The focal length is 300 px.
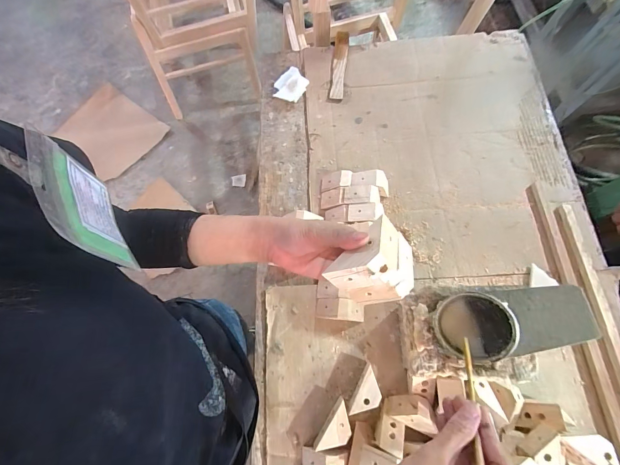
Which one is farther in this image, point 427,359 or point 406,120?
point 406,120

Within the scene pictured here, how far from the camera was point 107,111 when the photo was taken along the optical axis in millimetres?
1810

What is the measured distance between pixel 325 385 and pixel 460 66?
78.8 centimetres

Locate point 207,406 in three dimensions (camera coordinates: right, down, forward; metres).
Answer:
(-0.110, 0.185, 0.318)

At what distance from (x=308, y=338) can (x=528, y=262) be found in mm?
432

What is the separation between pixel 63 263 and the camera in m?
0.170

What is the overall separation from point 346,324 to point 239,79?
5.765ft

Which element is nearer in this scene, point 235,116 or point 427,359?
point 427,359

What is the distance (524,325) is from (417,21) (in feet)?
8.006

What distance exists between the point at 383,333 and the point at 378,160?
0.354 m

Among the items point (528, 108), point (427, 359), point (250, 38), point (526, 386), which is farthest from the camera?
point (250, 38)

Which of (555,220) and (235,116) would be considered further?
(235,116)

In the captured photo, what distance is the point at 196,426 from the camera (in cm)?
31.0

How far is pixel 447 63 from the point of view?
0.768m

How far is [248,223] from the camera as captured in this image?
1.179 ft

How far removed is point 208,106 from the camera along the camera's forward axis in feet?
6.126

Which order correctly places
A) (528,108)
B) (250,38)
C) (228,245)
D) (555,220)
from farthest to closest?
(250,38), (528,108), (555,220), (228,245)

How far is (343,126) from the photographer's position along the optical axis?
704 millimetres

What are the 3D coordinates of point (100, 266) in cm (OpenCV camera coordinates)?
(-13.6, 2.2, 18.8)

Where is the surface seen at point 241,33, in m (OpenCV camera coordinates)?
(-0.321, -0.924, 1.390)

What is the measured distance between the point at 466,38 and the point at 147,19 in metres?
1.217

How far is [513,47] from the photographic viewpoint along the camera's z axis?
78.7cm

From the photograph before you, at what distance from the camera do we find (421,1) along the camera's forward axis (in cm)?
220.2
